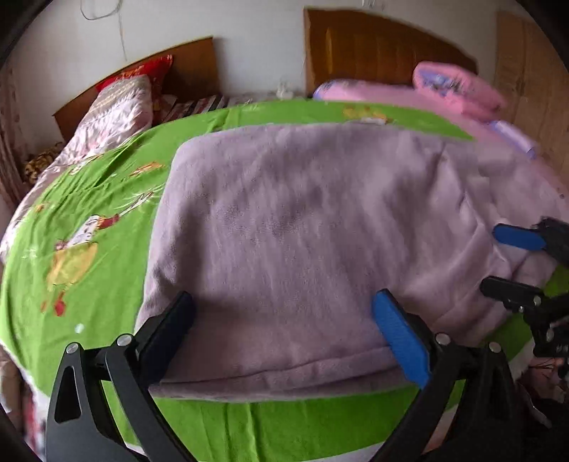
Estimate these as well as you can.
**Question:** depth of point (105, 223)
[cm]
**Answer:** It's roughly 20.5 centimeters from the lens.

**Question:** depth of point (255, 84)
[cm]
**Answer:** It's roughly 133.3 centimeters from the lens.

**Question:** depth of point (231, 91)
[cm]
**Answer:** It's roughly 134.1 centimeters from the lens.

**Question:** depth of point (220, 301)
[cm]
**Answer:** It's roughly 11.9 centimeters from the lens.

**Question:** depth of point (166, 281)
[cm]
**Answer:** It's roughly 12.2 centimeters from the lens.

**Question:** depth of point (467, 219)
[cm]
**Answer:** It's roughly 14.2 centimeters from the lens.

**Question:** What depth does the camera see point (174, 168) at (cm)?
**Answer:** I'd say 17.4 centimeters.

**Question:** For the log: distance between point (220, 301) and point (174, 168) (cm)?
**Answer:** Around 12.7 centimeters.

